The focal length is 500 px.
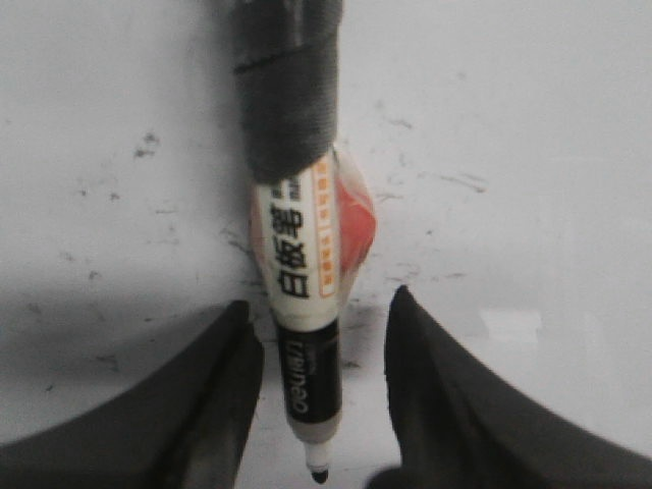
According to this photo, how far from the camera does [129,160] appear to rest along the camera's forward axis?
4.62 inches

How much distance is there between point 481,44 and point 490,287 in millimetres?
64

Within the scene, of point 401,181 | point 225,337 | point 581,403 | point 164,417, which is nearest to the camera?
point 164,417

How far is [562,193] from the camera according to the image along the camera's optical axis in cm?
12.5

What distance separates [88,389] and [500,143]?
5.28 inches

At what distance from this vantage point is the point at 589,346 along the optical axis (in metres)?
0.147

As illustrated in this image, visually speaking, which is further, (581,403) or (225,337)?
(581,403)

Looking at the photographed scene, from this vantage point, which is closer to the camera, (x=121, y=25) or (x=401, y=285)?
(x=121, y=25)

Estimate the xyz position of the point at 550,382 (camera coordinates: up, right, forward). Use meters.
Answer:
(-0.049, 0.068, 0.153)

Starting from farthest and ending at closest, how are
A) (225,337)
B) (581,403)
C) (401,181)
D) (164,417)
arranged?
1. (581,403)
2. (401,181)
3. (225,337)
4. (164,417)

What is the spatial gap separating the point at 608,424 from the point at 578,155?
0.096 meters

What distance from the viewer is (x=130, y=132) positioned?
0.114 m

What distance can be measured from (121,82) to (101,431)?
73 mm

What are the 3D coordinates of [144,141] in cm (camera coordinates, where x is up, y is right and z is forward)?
(1.9, -4.2, 11.5)

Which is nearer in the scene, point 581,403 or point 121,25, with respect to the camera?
point 121,25

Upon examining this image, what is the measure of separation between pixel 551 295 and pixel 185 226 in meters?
0.100

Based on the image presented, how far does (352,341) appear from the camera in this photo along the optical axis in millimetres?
144

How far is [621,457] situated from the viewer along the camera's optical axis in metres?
0.063

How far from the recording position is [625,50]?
0.110 m

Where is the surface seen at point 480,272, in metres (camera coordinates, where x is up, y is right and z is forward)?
(-0.014, 0.041, 0.135)

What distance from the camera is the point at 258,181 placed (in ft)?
0.316

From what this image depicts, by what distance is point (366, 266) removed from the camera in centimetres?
13.3

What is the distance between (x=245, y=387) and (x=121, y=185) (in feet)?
0.183
